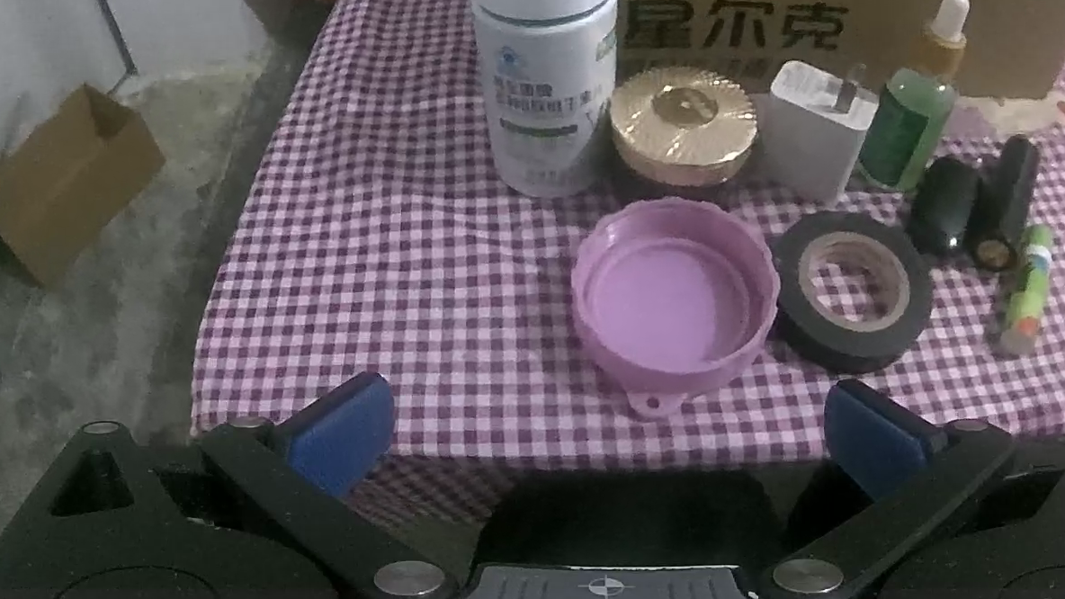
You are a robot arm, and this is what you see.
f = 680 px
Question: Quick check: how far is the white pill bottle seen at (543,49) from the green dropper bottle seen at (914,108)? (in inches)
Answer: Around 5.8 in

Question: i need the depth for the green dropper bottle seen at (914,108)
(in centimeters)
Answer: Around 24.9 cm

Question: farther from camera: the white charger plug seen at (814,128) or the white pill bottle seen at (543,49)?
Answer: The white charger plug

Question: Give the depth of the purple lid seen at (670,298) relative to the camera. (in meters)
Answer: Around 0.245 m

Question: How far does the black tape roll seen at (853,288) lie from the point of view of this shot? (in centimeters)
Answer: Around 25.1 cm

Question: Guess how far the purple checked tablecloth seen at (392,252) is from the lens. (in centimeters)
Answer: Around 25.9 cm

